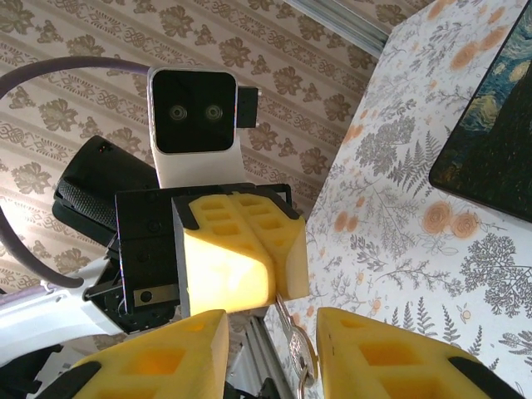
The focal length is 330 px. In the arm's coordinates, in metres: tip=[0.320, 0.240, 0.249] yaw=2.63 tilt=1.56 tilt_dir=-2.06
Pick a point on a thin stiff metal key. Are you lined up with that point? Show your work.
Thin stiff metal key: at (303, 357)
Spot straight below the gripper: (301, 333)
Error right in the picture ≈ -0.007 m
Error up in the picture ≈ -0.003 m
Picture right, in the arm's axes = (cos(yaw), sin(yaw)) = (cos(2.63), sin(2.63)) = (-0.872, 0.490)
Picture up, in the arm's axes = (-sin(yaw), cos(yaw)) = (-0.490, -0.872)
Move = error right · picture right + error up · picture up = -0.007 · (-0.872, 0.490) + (-0.003) · (-0.490, -0.872) = (0.008, -0.001) m
New position = tip + move = (0.320, 0.240) + (0.008, -0.001) = (0.328, 0.239) m
Length of the move = √(0.008² + (-0.001)²) = 0.008 m
Lined up (within 0.02 m)? 0.008 < 0.02, so yes
